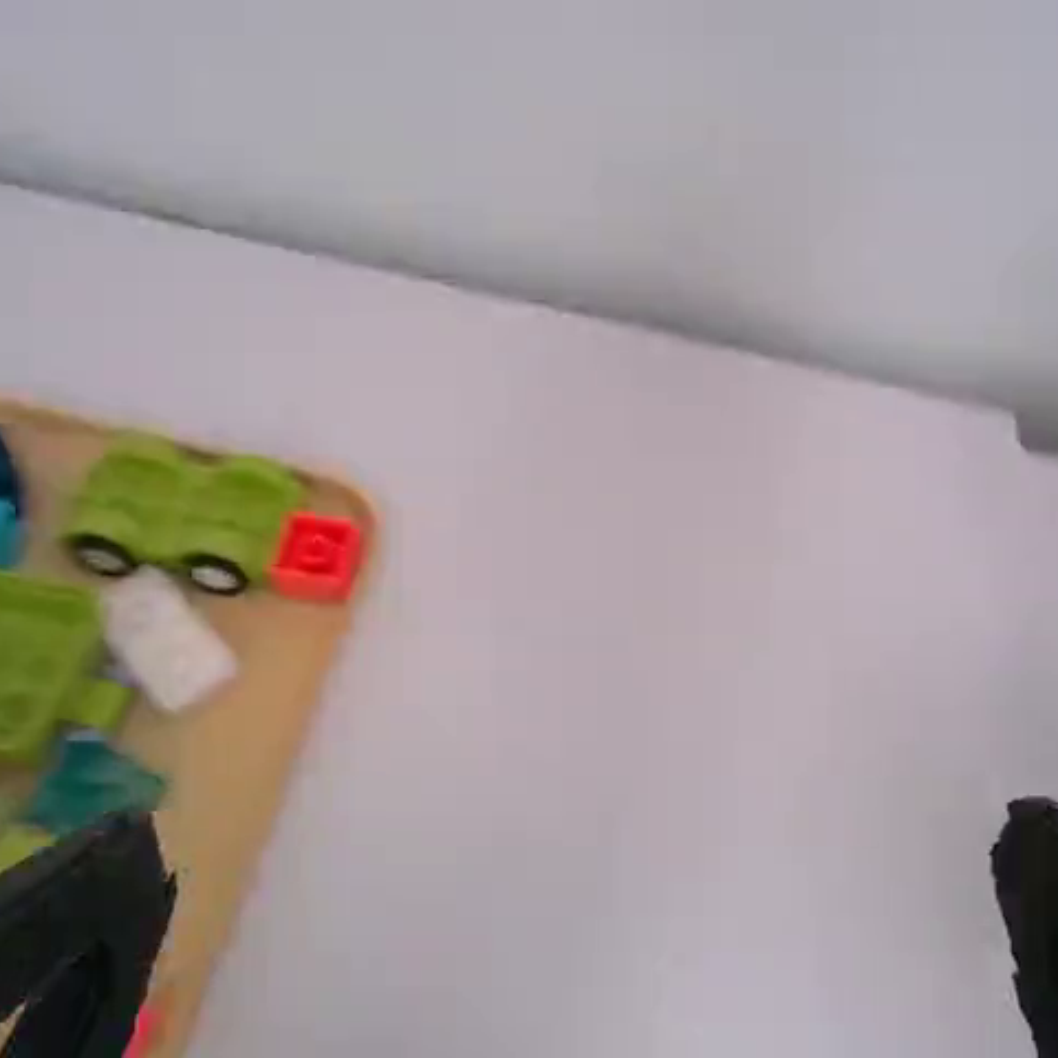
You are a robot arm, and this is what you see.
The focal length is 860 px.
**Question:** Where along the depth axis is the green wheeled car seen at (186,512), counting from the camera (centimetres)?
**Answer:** It's 37.5 cm away.

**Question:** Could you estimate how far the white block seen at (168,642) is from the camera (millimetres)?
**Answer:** Roughly 351 mm.

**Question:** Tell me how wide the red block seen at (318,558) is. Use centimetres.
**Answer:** Probably around 3.6 cm.

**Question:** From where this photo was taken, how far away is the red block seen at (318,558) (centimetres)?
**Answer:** Close to 37.3 cm.

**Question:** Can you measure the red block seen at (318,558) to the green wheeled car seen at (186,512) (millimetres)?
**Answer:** Around 62 mm, point to point.

